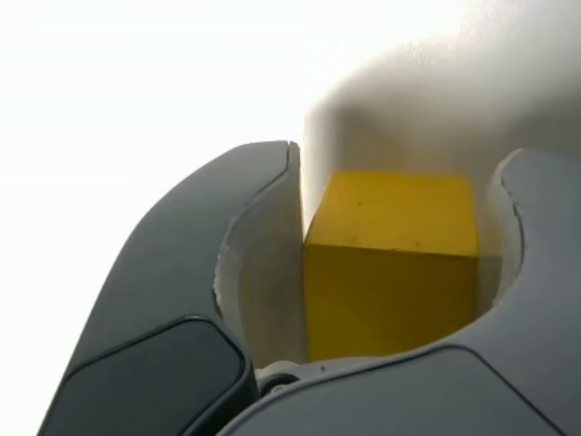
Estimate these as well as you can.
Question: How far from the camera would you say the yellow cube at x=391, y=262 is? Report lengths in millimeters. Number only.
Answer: 116

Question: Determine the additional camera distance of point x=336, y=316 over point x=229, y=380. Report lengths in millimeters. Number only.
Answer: 56

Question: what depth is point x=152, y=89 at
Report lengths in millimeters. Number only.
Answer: 178

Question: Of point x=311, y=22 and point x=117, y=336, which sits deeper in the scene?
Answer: point x=311, y=22

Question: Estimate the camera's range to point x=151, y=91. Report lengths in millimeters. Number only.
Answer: 178

